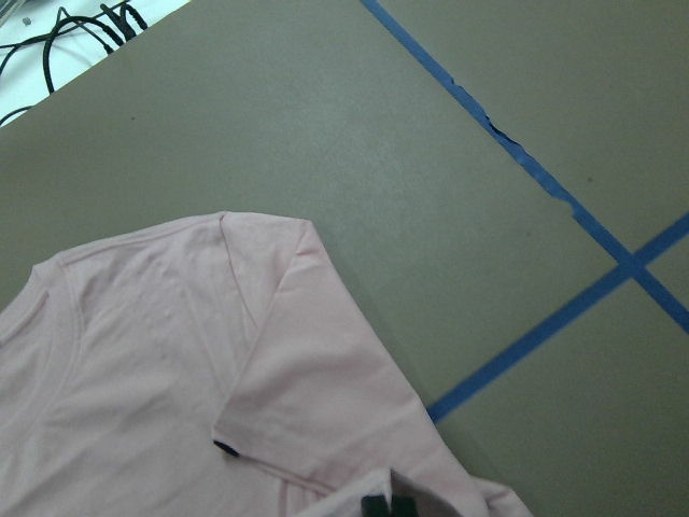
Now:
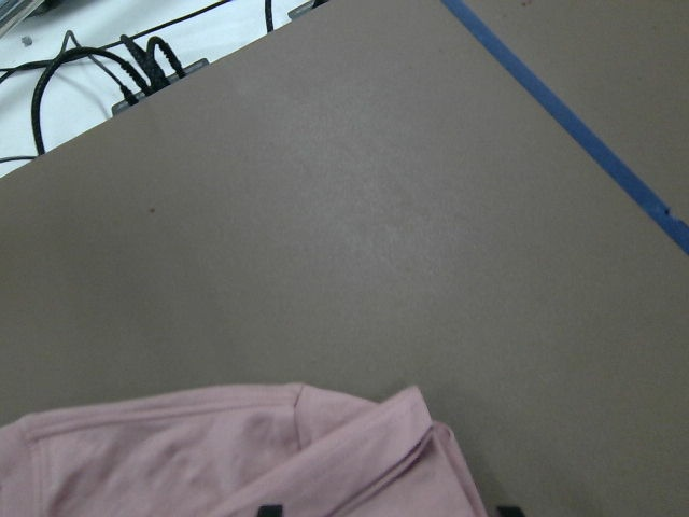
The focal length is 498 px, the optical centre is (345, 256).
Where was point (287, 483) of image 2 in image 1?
[220, 261]
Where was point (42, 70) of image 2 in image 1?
[42, 42]
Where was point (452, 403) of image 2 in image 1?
[322, 211]
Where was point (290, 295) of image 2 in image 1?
[222, 162]
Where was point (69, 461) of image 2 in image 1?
[88, 273]
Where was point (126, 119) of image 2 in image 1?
[107, 62]
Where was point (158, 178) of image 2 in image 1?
[132, 99]
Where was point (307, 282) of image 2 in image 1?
[233, 153]
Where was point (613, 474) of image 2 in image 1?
[414, 238]
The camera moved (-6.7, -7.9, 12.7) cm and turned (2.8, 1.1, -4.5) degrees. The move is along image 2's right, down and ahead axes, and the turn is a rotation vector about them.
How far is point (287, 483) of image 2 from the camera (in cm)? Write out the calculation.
Match in image 1: (220, 261)
Lens distortion: small
With the camera's turn undone = (220, 261) rotated by (-2.8, -1.1, 4.5) degrees = (209, 275)
Disparity in y = 275 − 483 = -208 px
Pixels from centre = 275 − 256 = 19 px
Depth = (focal length × move down − pixels from centre × move ahead) ÷ disparity = (498 × (-7.9) − 19 × 12.7) ÷ (-208) = (-3934.2 − 241.3) ÷ (-208) = -4175.5 ÷ (-208) = 20.1 cm
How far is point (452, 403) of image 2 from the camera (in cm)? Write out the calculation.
Match in image 1: (322, 211)
Lens distortion: small
With the camera's turn undone = (322, 211) rotated by (-2.8, -1.1, 4.5) degrees = (315, 233)
Disparity in y = 233 − 403 = -170 px
Pixels from centre = 233 − 256 = -23 px
Depth = (focal length × move down − pixels from centre × move ahead) ÷ disparity = (498 × (-7.9) − (-23) × 12.7) ÷ (-170) = (-3934.2 − (-292.1)) ÷ (-170) = -3642.1 ÷ (-170) = 21.4 cm
